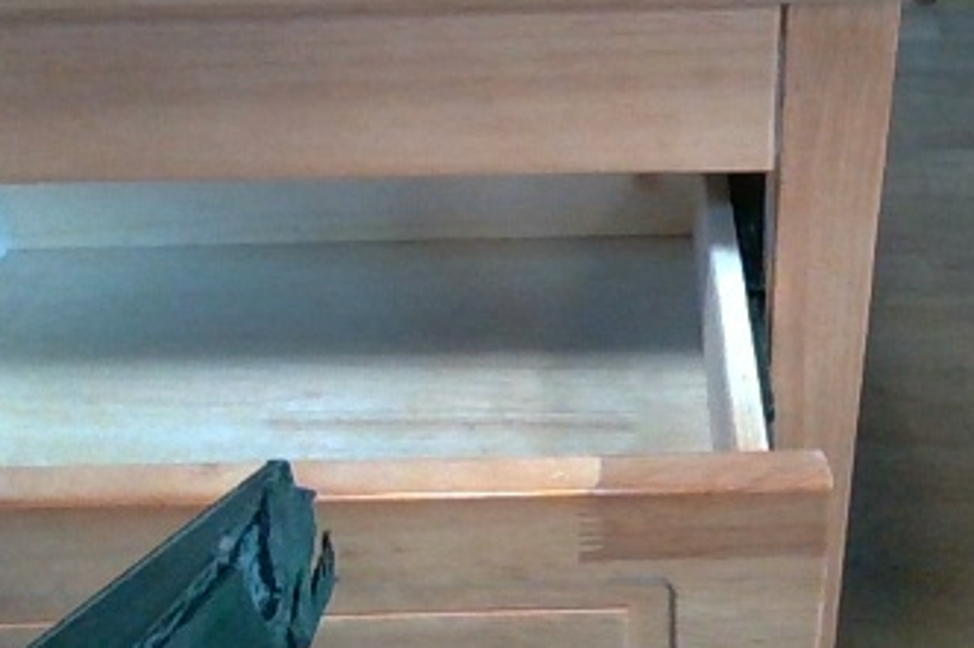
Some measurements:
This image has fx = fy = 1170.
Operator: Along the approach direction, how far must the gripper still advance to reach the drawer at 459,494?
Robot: ~5.3 inches
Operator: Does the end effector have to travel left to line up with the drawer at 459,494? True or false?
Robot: true
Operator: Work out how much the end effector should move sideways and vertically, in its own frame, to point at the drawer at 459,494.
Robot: 2.3 inches to the left, 5.0 inches down
